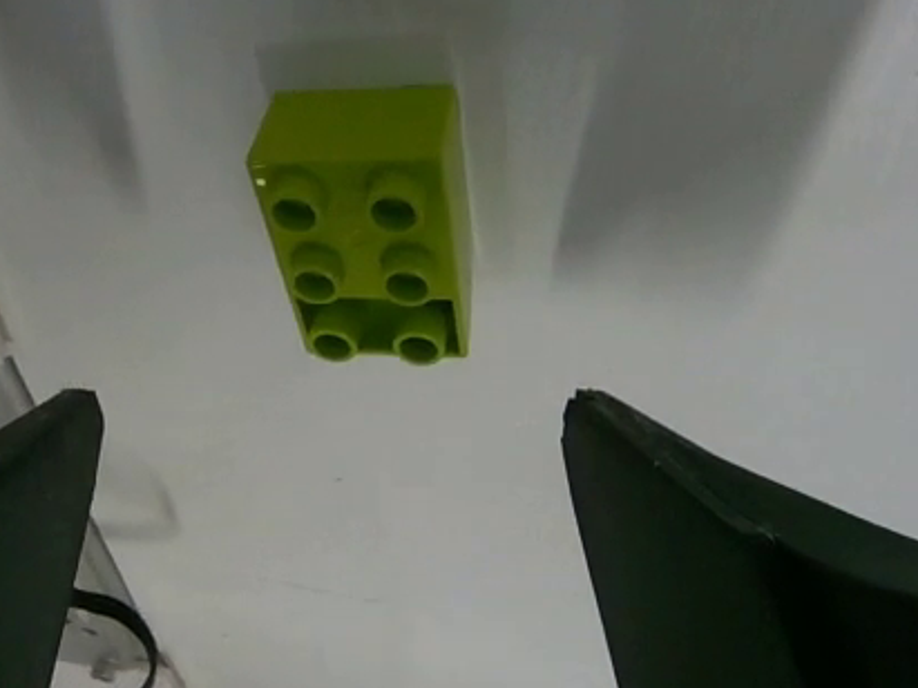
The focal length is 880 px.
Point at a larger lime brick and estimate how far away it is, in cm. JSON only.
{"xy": [356, 168], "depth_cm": 13.5}
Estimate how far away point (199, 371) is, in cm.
21.4
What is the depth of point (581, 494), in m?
0.138
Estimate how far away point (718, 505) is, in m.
0.092
